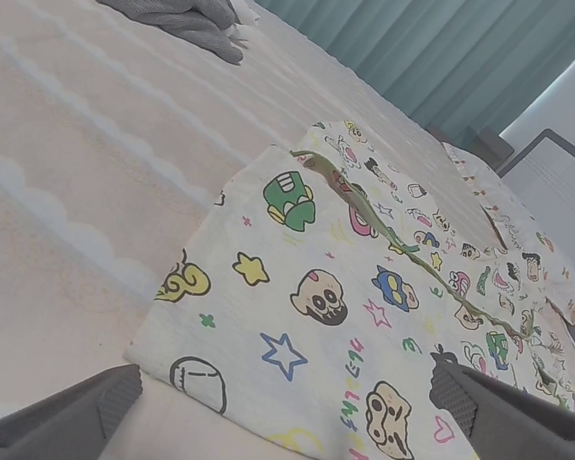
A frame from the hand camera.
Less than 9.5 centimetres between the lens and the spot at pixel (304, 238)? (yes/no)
No
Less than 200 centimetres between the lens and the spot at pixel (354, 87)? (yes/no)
Yes
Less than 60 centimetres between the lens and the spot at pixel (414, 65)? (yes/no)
No
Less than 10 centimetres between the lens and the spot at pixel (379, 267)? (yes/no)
No
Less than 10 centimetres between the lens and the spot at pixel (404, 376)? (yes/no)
No
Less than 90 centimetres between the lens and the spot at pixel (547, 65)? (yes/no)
No
